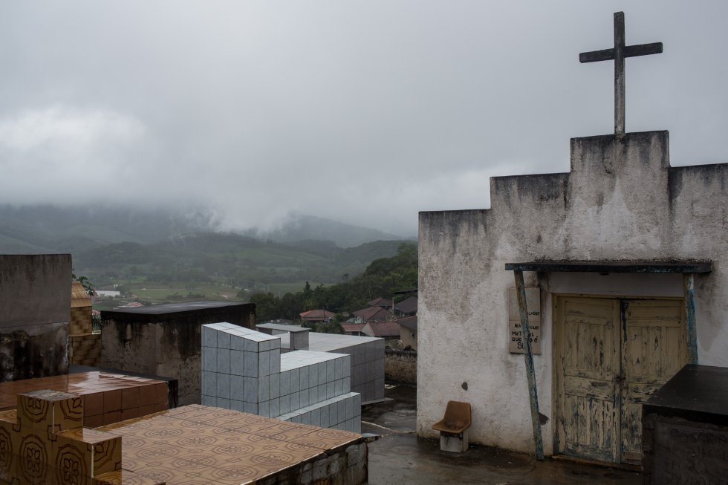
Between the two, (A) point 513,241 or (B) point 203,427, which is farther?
(A) point 513,241

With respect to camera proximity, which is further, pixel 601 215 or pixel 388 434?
pixel 388 434

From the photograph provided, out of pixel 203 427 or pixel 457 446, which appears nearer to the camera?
pixel 203 427

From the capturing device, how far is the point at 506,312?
762cm

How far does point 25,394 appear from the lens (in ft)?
11.3

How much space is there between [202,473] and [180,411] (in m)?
1.78

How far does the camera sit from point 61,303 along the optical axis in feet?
19.6

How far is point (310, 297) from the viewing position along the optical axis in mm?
60469

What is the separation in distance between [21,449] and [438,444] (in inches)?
224

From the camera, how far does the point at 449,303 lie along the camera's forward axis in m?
8.04

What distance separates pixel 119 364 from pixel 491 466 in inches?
255

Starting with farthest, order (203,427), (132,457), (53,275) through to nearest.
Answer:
(53,275) > (203,427) > (132,457)

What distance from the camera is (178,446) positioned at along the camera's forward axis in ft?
13.7

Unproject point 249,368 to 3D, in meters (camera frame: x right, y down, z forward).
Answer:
(-1.35, 1.48, 6.68)

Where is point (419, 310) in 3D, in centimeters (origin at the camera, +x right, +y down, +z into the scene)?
(80, 98, 820)

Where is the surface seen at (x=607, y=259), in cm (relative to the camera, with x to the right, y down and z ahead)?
(303, 21, 706)

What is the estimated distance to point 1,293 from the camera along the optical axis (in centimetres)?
554

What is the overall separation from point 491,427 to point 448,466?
3.18 ft

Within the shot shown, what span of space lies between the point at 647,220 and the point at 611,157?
90 cm

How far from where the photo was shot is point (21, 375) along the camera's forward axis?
18.4 feet

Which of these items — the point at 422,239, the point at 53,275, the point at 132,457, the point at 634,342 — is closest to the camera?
the point at 132,457

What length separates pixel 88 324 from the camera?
10391 mm

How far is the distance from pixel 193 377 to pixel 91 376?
4.16m
